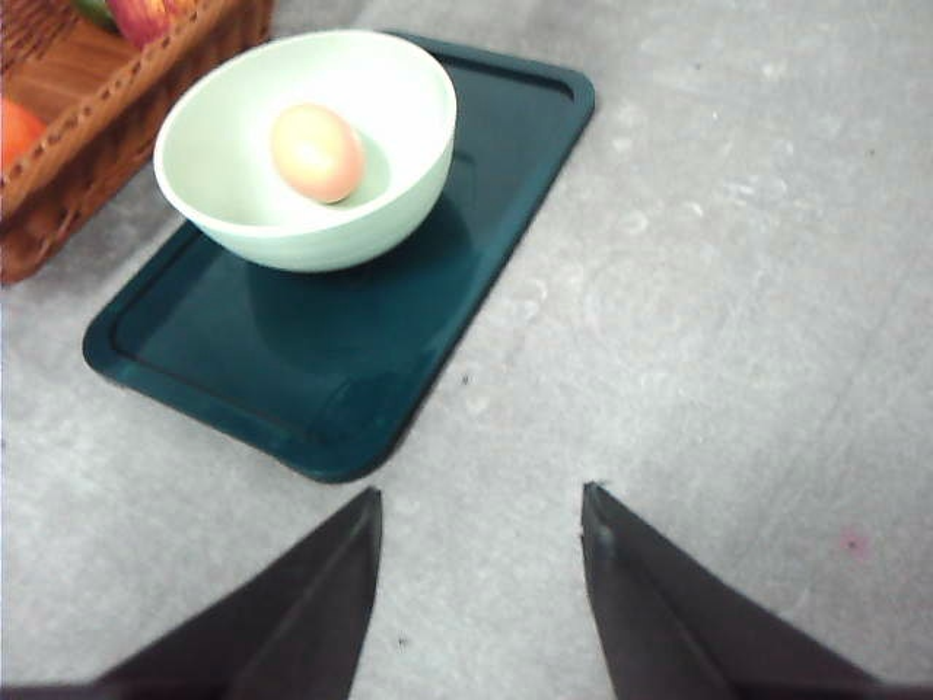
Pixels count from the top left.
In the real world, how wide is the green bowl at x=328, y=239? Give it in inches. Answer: 5.0
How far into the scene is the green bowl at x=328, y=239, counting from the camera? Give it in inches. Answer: 10.5
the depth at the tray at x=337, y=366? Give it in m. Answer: 0.291
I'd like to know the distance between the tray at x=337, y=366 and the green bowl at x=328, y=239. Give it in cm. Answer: 5.7
